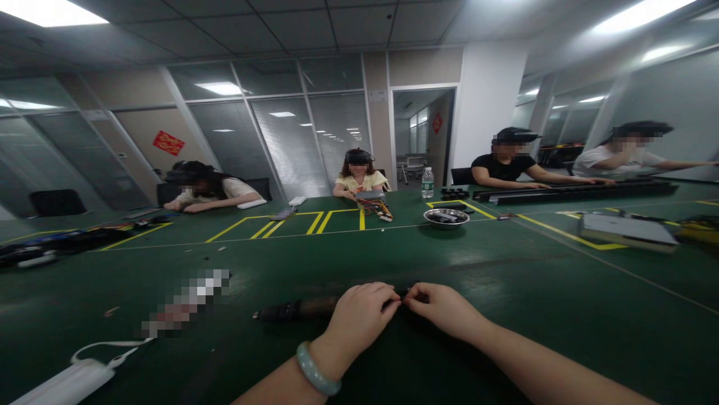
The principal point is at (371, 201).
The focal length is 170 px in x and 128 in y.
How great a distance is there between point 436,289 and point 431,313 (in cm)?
4.5

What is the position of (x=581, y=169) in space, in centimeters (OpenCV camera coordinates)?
(191.8, -39.1, 158.5)

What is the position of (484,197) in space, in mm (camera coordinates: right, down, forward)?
(594, -29, 913)

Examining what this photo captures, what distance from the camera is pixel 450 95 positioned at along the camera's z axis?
253.8 centimetres

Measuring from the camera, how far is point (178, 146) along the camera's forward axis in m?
3.084

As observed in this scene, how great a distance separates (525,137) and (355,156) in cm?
113.5

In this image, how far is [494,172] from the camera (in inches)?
55.77

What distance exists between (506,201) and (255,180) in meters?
1.913

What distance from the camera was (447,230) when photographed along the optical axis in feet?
2.094

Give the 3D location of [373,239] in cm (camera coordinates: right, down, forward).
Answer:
(0.6, 17.1, 58.7)

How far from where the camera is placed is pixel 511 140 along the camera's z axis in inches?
45.33

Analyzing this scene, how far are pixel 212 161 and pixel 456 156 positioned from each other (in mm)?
4153

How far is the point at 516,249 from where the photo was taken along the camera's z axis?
1.619 feet

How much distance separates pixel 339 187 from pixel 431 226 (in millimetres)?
892

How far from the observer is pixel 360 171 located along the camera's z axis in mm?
1347

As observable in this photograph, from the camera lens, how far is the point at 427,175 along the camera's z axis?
3.304ft

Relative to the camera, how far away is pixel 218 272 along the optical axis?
47.6 centimetres
